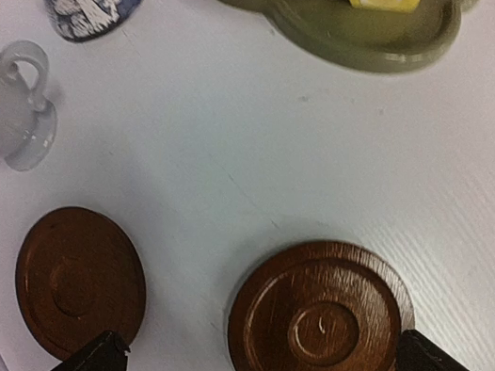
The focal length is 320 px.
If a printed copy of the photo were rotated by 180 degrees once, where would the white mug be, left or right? right
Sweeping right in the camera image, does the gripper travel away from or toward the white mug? away from
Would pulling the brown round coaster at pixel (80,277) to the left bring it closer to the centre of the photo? no
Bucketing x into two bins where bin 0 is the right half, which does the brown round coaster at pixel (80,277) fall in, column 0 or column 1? column 1
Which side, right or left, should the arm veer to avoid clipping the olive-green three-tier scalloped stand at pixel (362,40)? left
